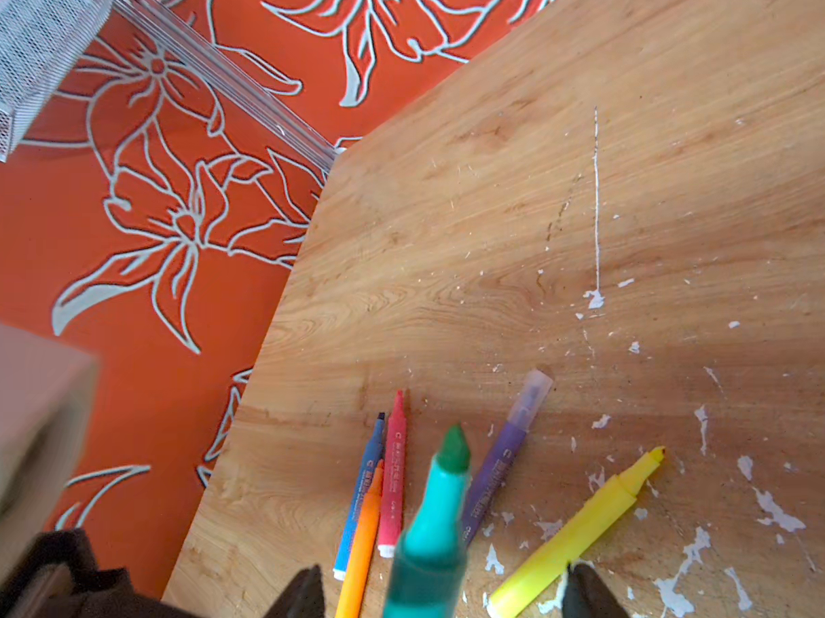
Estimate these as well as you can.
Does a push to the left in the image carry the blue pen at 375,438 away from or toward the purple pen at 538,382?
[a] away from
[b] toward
[a] away from
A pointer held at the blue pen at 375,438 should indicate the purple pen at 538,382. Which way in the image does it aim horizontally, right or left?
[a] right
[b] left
[a] right
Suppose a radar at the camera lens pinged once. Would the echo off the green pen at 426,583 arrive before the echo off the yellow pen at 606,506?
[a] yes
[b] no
[a] yes
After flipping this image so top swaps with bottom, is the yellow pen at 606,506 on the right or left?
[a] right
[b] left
[a] right
